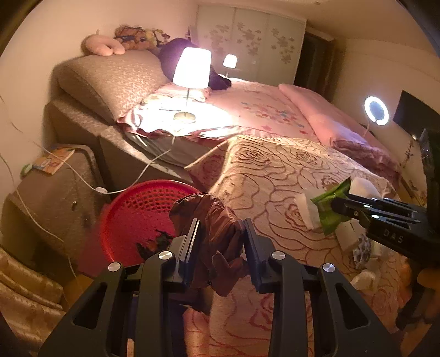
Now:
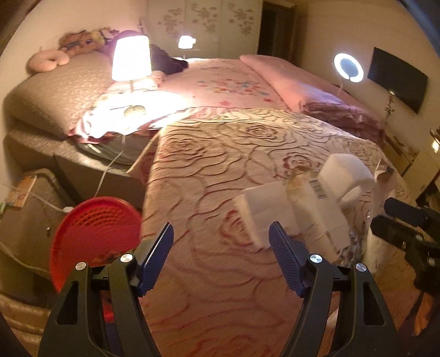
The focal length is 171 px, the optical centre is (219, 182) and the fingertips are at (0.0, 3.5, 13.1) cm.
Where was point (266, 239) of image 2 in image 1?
[316, 223]
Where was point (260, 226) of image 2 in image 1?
[313, 215]
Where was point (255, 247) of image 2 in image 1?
[307, 228]
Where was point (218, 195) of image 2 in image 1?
[282, 193]
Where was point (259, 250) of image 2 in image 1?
[308, 230]
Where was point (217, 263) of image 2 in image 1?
[283, 234]
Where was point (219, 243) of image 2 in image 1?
[285, 221]
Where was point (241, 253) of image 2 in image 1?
[298, 230]
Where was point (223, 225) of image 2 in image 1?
[287, 211]
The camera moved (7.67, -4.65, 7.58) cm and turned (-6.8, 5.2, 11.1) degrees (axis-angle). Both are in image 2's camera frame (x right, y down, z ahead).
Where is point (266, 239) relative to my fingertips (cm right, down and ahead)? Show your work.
Match in image 1: (316, 223)
Lens distortion: noticeable, but triangulation still works here
Without the rotation = (316, 223) rotated by (6.8, -5.2, -11.1) degrees = (299, 184)
Disparity in y = 184 - 239 = -55 px
Pixels from centre = 184 - 182 = 2 px
Depth = (focal length * move down - pixels from centre * move ahead) / disparity = (171 * (-4.65) - 2 * 7.58) / (-55) = (-795.15 - 15.16) / (-55) = -810.31 / (-55) = 14.7 cm
Right of the camera ~ 4.3 cm
Down from the camera ~ 5.2 cm
Offset = (right, down, depth) - fingertips = (4.3, 5.2, 14.7) - (0.0, 3.5, 13.1) = (4.3, 1.7, 1.6) cm
Is that point where the fingertips would close? no
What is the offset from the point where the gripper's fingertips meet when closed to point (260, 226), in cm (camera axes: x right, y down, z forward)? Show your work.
Match in image 1: (313, 215)
Lens distortion: noticeable, but triangulation still works here
Without the rotation = (313, 215) rotated by (6.8, -5.2, -11.1) degrees = (295, 177)
Disparity in y = 177 - 226 = -49 px
Pixels from centre = 177 - 182 = -5 px
Depth = (focal length * move down - pixels from centre * move ahead) / disparity = (171 * (-4.65) - (-5) * 7.58) / (-49) = (-795.15 - (-37.9)) / (-49) = -757.25 / (-49) = 15.5 cm
Right of the camera ~ 3.8 cm
Down from the camera ~ 4.1 cm
Offset = (right, down, depth) - fingertips = (3.8, 4.1, 15.5) - (0.0, 3.5, 13.1) = (3.8, 0.6, 2.4) cm
Is that point where the fingertips would close? no
